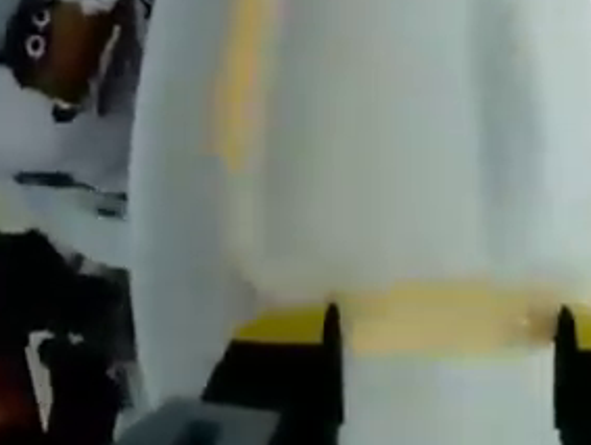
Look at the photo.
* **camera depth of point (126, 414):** 105.0 centimeters
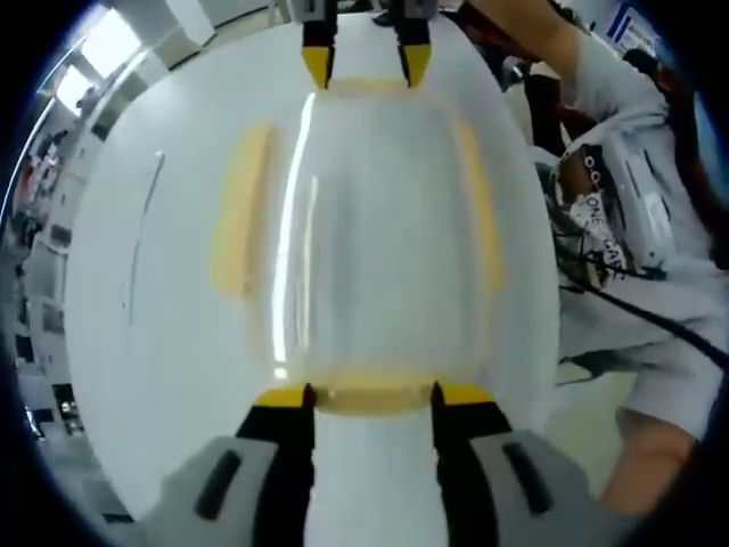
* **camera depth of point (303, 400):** 8.8 centimeters
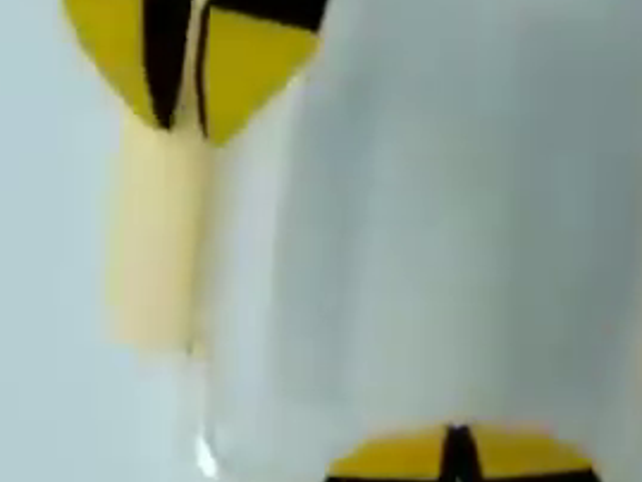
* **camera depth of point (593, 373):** 18.3 centimeters
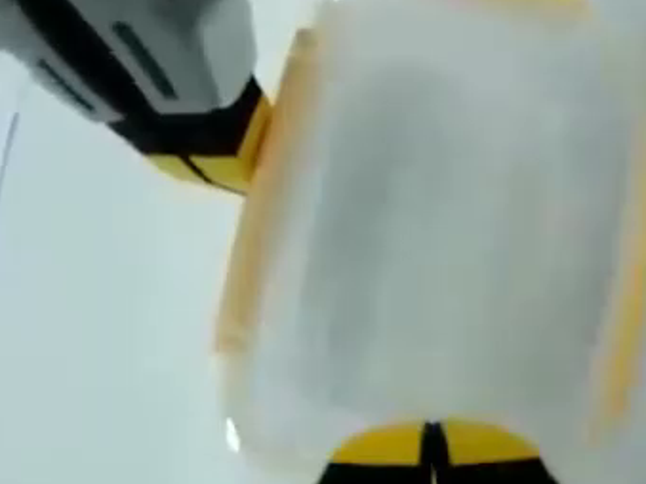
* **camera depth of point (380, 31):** 20.2 centimeters
